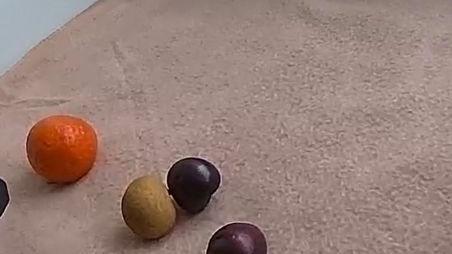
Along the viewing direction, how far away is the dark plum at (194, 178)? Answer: around 22.2 cm
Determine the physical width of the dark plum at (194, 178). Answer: around 2.4 cm
